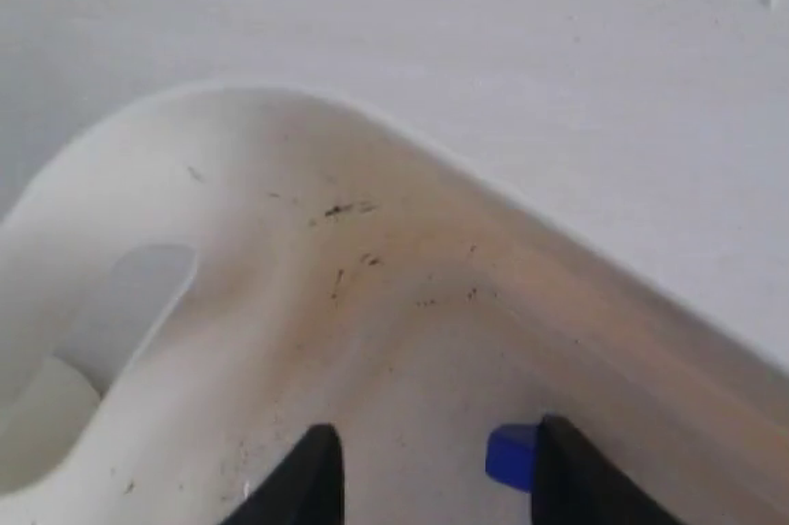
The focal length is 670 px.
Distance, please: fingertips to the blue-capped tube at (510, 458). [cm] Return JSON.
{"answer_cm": 11.4}
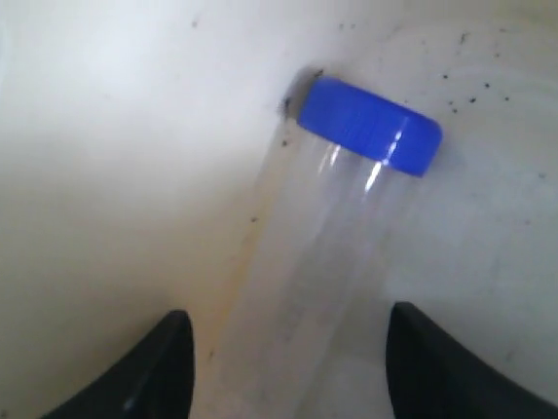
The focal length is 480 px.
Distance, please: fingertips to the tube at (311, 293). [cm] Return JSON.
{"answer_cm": 1.7}
